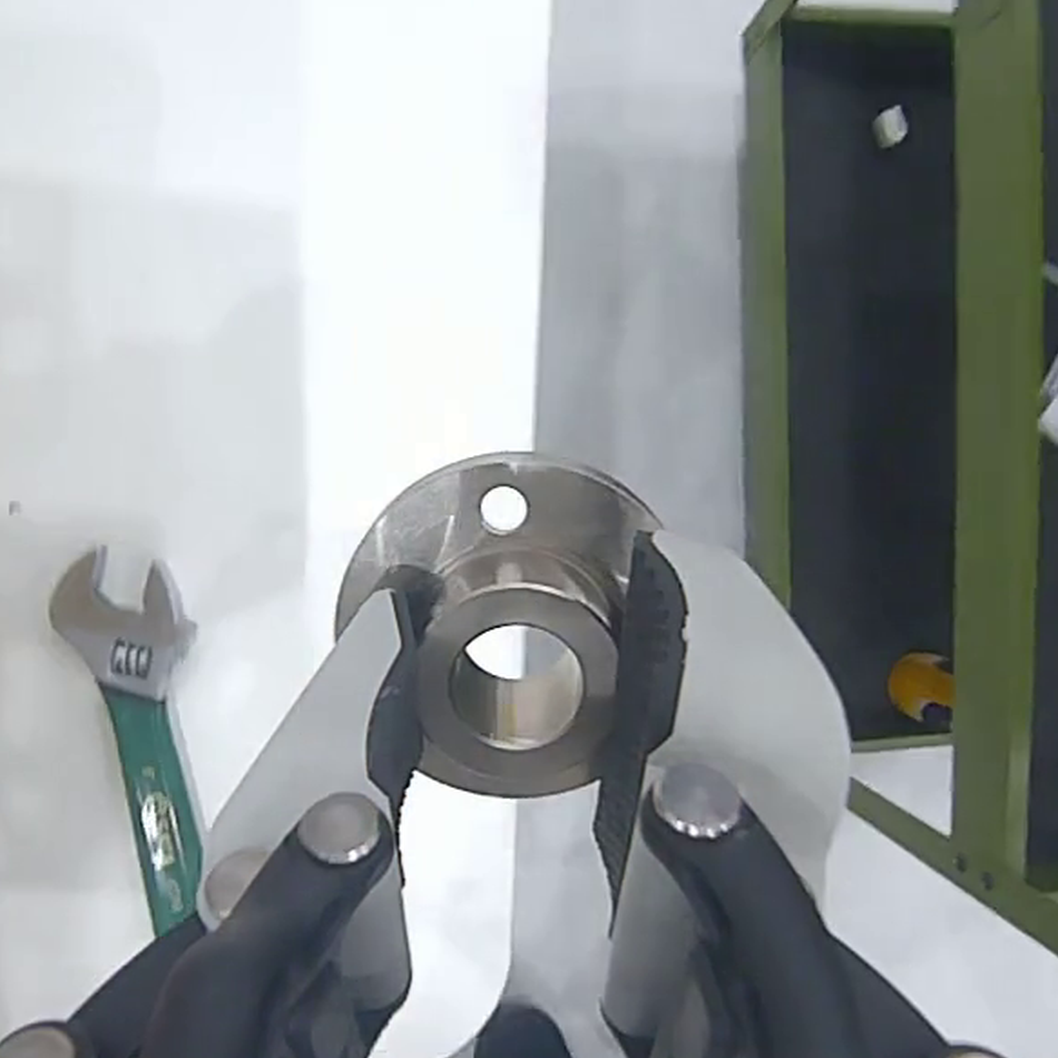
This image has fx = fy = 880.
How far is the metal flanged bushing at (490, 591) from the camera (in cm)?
13.6
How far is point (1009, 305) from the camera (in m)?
0.458
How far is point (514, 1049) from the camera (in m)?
0.920
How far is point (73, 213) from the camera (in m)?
0.261
